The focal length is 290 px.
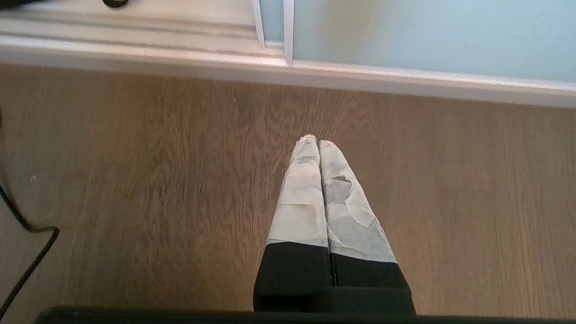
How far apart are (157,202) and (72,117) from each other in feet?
0.948

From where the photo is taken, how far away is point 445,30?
1.591 ft

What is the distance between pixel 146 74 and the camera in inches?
26.88

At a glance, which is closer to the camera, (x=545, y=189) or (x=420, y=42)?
(x=420, y=42)

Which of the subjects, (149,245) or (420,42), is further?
(149,245)

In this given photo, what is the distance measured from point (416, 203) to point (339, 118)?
0.255 metres

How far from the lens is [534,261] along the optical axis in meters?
0.625

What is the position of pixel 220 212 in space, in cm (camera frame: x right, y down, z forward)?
(-14.9, 10.8, 62.8)

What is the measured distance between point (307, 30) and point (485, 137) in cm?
48.9

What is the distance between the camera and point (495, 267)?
24.44 inches

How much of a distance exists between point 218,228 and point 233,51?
0.384 m

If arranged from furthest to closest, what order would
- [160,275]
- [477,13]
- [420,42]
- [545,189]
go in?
[545,189], [160,275], [420,42], [477,13]

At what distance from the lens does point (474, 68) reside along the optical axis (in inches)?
22.80

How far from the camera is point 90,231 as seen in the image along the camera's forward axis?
615 millimetres

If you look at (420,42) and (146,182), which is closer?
(420,42)

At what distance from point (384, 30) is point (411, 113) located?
0.803 feet

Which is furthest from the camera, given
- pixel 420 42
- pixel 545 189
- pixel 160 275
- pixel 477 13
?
pixel 545 189

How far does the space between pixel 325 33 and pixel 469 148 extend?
0.430 meters

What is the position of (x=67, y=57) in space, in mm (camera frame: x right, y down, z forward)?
(-502, -239, 651)

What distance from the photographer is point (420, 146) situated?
66.3 centimetres

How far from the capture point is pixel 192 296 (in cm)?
59.4

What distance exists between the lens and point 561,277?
62.2cm

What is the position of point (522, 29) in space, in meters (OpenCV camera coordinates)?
(0.384, -0.219, 0.471)
